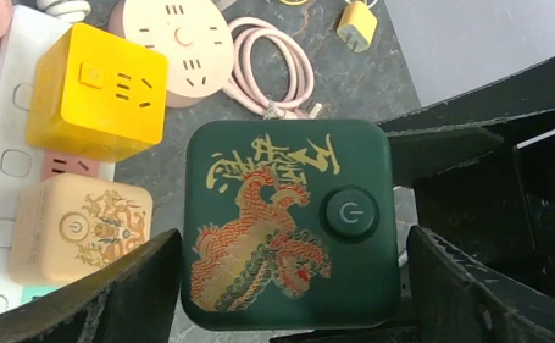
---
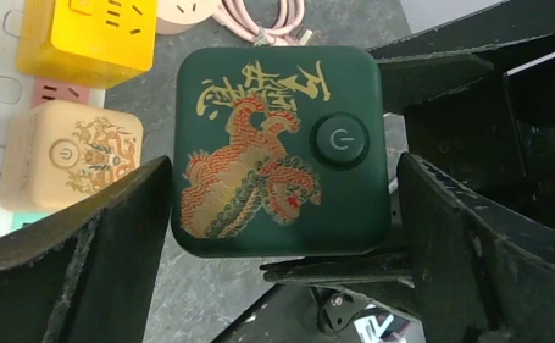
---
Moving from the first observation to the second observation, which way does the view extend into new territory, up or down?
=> Down
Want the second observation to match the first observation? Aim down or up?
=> Up
